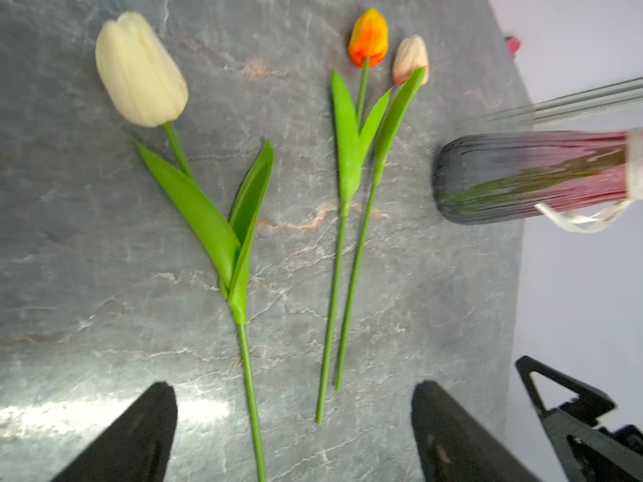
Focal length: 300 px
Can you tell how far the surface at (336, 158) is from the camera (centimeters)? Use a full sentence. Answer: The estimated depth of the surface at (336, 158) from the camera is 26.2 centimeters.
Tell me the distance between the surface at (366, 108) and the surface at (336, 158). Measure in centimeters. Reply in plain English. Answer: Straight-line distance, the surface at (366, 108) to the surface at (336, 158): 6.5 centimeters.
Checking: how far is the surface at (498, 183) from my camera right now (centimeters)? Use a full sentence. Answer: The surface at (498, 183) appears at a camera distance of 35.1 centimeters.
